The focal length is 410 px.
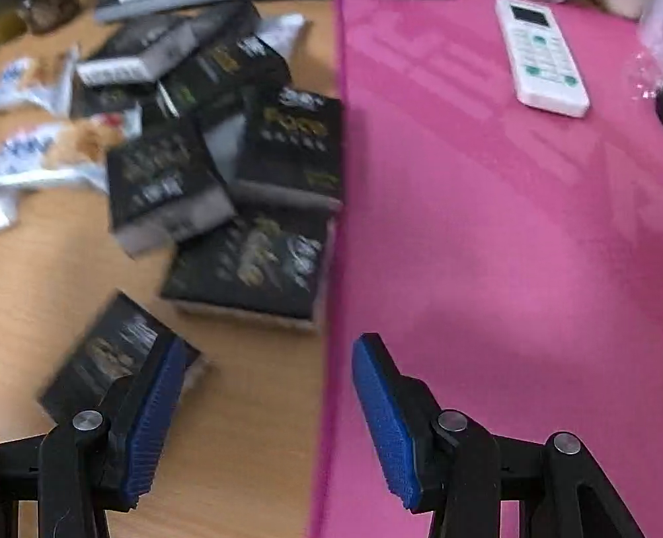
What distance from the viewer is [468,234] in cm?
17.5

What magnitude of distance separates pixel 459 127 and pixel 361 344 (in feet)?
0.465

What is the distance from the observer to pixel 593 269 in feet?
0.540

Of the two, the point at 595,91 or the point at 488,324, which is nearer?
the point at 488,324

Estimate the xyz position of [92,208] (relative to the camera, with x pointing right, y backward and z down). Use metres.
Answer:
(-0.129, -0.192, -0.031)

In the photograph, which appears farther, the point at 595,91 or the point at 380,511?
the point at 595,91

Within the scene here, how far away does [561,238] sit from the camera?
17.2cm

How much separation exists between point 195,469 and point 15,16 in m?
0.487

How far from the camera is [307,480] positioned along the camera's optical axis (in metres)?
0.137

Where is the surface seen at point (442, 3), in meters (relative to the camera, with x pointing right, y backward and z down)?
(0.093, -0.255, -0.196)

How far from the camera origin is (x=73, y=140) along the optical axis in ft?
0.592

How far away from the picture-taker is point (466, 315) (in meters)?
0.160

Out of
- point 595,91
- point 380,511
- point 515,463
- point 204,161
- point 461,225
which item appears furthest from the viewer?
point 595,91

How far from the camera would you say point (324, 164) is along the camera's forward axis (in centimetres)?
17.1

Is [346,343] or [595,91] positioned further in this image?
[595,91]

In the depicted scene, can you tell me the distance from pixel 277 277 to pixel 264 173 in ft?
0.145

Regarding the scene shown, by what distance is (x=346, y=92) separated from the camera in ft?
0.709

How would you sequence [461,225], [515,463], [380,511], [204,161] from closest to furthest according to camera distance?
1. [515,463]
2. [380,511]
3. [204,161]
4. [461,225]

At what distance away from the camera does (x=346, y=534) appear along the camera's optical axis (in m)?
0.126

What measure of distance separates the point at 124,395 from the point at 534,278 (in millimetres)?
161

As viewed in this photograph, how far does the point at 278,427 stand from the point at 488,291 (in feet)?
0.328

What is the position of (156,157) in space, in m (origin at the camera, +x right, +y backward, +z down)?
(-0.072, -0.154, -0.046)

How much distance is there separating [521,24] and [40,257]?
32.9cm
